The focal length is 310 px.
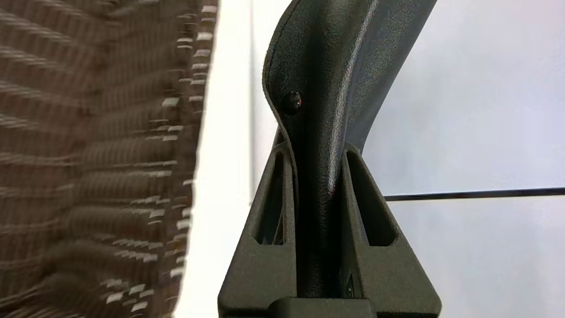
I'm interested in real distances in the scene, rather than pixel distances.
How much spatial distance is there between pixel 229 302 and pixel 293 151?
0.056 meters

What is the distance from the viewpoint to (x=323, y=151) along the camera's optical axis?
0.337ft

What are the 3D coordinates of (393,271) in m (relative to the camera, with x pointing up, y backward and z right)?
(-0.029, -0.077, 0.029)

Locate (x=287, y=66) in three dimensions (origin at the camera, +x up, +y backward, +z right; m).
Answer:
(0.032, -0.107, 0.001)

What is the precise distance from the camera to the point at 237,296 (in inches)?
2.67

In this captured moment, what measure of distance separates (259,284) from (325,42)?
0.079m

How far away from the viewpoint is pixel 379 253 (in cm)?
8.3

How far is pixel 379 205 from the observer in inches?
3.90

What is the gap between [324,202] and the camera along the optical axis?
0.337 ft

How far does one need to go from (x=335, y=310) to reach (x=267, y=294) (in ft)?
0.054

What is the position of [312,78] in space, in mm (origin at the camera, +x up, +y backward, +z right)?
(27, -105, 10)

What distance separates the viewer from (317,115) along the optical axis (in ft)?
0.339

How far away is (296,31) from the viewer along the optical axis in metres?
0.105

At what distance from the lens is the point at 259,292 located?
0.227ft

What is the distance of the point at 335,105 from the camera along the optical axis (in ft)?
0.333
